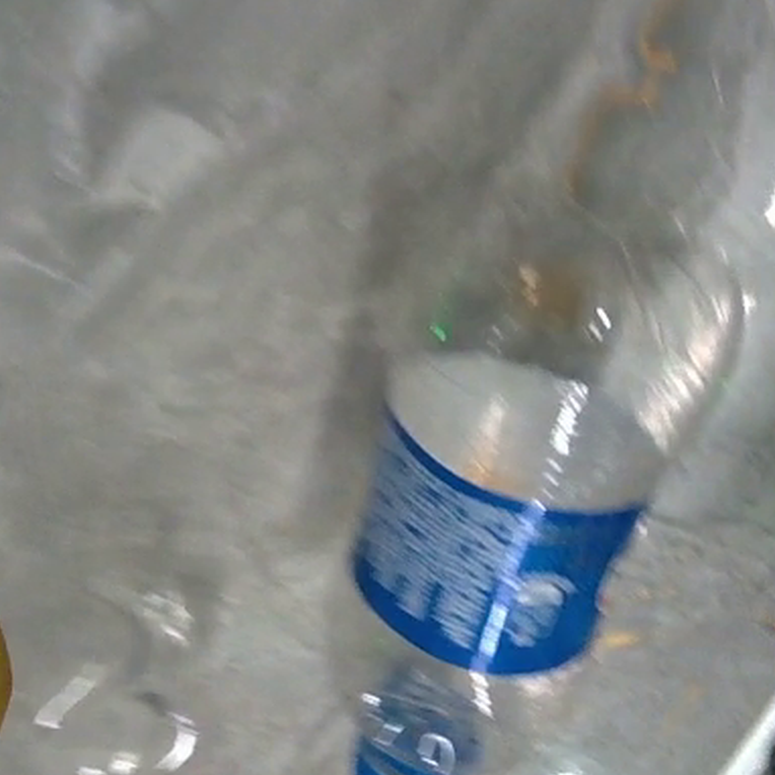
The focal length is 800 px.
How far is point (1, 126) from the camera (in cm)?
19.3
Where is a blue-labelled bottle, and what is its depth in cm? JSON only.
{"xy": [571, 358], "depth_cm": 19.2}
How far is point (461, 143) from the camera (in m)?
0.180
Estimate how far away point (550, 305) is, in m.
0.189
